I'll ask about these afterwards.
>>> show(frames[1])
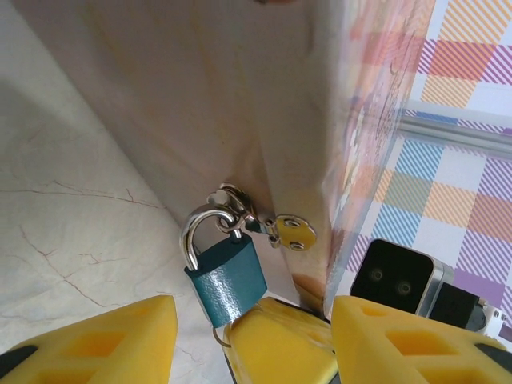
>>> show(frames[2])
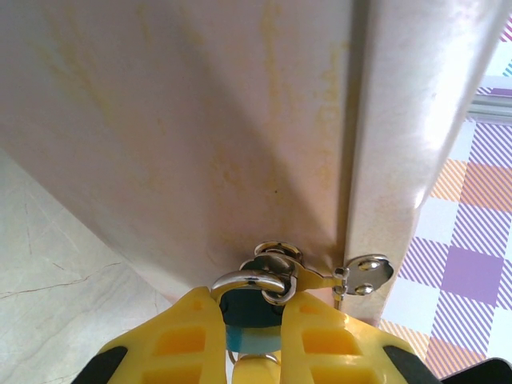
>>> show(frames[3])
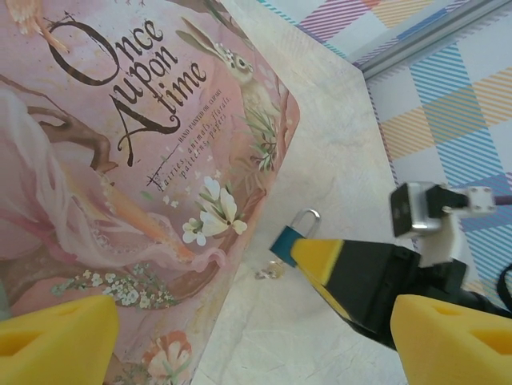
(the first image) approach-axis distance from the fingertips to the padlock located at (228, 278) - 0.012 m.
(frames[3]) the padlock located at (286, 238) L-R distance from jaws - Right 0.027 m.
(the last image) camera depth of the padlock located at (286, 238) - 0.254 m.
